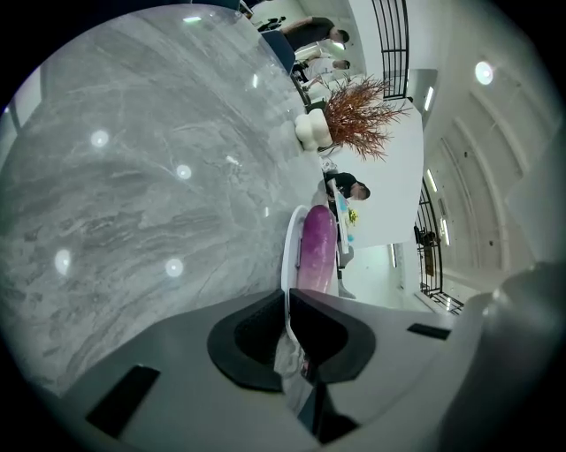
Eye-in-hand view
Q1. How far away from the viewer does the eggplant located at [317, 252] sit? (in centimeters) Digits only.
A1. 15.0

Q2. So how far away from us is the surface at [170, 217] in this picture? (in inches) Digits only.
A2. 2.2

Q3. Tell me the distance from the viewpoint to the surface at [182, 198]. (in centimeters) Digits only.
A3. 6.3

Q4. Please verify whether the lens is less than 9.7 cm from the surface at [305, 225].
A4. no

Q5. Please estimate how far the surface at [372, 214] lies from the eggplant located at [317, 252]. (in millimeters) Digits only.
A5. 3149

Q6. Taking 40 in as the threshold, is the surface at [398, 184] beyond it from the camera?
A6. yes

